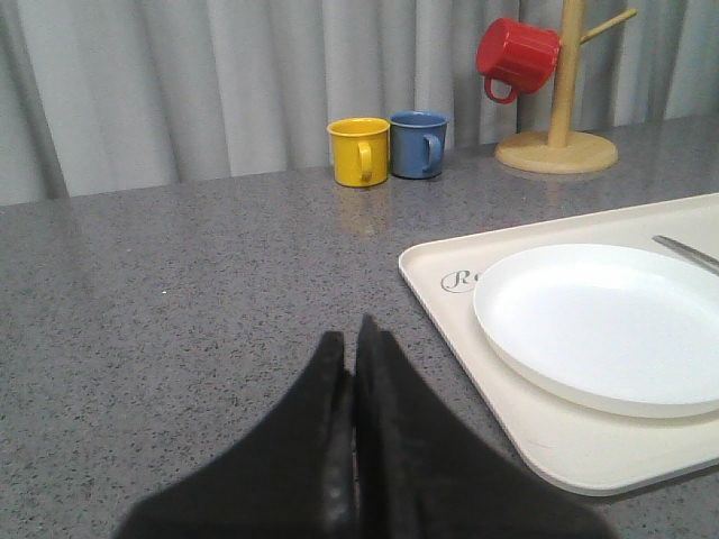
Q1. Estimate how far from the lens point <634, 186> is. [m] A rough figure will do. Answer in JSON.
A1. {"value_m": 0.62}

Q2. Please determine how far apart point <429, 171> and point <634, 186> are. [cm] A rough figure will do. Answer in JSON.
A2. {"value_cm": 23}

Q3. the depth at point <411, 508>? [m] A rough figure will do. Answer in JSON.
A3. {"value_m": 0.06}

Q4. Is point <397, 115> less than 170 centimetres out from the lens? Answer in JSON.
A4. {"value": true}

